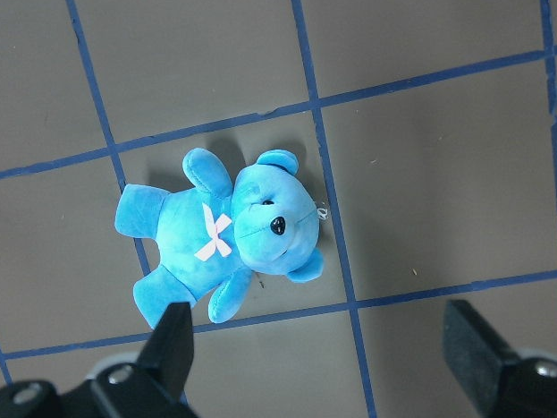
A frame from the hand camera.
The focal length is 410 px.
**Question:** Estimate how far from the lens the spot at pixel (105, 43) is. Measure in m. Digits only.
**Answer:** 0.460

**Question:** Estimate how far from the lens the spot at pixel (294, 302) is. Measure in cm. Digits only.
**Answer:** 48.0

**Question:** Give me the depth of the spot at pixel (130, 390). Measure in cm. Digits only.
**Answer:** 9.2

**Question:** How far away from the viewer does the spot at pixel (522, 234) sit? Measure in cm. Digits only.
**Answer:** 44.1

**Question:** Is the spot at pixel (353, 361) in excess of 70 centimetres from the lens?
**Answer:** no

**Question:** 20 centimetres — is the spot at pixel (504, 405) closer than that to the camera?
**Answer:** yes

